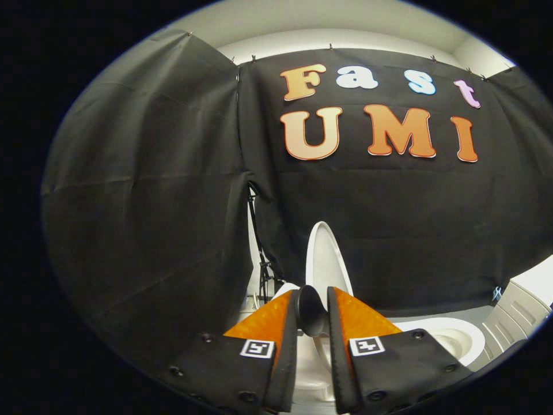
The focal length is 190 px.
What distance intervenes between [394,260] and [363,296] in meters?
0.402

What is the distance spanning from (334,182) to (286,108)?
0.635 meters

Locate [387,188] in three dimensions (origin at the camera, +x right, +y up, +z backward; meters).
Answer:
(0.588, 0.123, -0.878)

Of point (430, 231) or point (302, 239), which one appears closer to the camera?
point (430, 231)

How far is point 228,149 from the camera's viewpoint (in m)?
1.067

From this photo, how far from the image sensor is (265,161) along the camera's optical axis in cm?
119.6

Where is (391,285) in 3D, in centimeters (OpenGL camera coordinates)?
(72.9, -58.7, -96.6)

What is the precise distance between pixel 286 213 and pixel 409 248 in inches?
32.42

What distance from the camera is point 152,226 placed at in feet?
2.079

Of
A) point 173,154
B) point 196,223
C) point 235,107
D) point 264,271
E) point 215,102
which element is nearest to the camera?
point 173,154

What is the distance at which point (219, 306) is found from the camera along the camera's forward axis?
891 mm

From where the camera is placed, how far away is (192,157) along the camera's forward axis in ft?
2.721

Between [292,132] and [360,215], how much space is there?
0.691 m

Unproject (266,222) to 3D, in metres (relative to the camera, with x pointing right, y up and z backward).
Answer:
(-0.067, -0.118, -1.287)

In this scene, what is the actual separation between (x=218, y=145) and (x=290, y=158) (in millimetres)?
441

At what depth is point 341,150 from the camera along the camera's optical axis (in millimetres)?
953

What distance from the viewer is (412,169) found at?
2.629 feet

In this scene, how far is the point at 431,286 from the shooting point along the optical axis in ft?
2.747

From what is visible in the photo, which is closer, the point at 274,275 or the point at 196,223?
the point at 196,223

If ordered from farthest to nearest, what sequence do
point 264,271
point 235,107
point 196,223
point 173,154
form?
point 264,271 → point 235,107 → point 196,223 → point 173,154

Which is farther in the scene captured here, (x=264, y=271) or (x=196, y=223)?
(x=264, y=271)

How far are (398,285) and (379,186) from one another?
0.769 metres

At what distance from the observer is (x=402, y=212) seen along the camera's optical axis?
86.1cm
